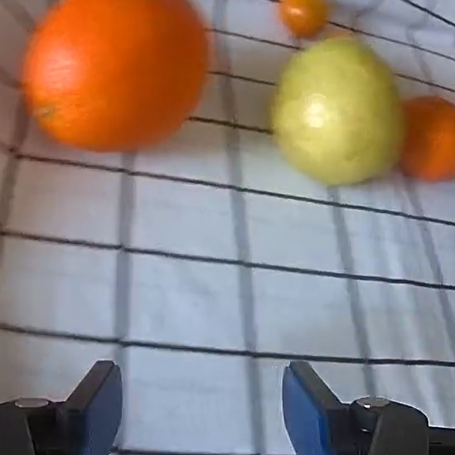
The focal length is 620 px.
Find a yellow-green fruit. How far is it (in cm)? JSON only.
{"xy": [337, 118], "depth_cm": 25.0}
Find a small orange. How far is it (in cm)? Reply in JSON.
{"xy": [305, 9], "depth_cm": 34.4}
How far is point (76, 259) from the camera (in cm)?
22.6
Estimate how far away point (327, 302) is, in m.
0.246
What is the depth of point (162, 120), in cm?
24.1
